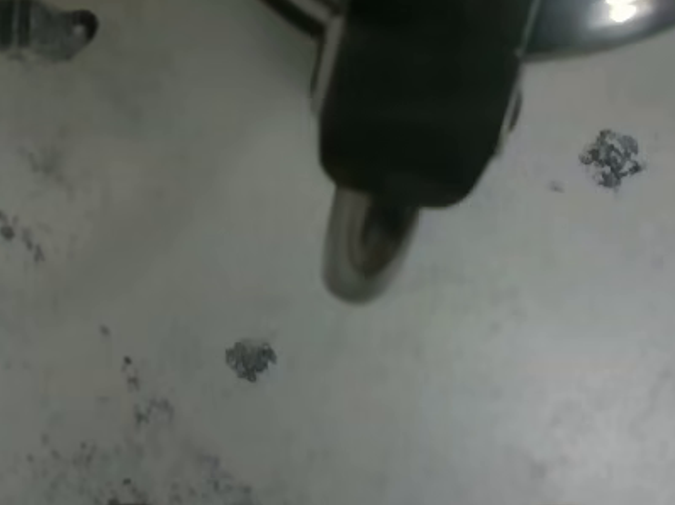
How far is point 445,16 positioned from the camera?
8.4 centimetres

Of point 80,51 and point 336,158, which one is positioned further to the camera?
point 80,51

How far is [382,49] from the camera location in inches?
3.45

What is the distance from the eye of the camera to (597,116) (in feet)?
0.618

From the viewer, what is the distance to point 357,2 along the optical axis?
0.290ft

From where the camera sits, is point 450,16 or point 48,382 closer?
point 450,16

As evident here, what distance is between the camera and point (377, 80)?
0.292ft

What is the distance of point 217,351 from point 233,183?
0.111 ft

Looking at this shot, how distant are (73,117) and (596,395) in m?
0.113

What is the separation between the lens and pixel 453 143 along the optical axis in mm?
91

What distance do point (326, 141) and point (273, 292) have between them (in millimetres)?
106

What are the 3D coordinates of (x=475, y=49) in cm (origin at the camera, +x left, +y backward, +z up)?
(-1.1, -8.5, 1.7)

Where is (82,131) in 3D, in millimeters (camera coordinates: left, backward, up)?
(47, -191, 22)

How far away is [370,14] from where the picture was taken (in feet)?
0.287

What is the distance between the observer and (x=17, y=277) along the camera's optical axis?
199 mm

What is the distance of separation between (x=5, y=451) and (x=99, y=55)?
0.083m

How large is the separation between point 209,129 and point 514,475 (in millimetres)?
92

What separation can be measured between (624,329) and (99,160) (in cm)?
10.5

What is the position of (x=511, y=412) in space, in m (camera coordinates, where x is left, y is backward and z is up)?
(-0.035, -0.205, -0.032)

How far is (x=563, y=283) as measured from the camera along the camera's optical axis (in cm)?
19.7
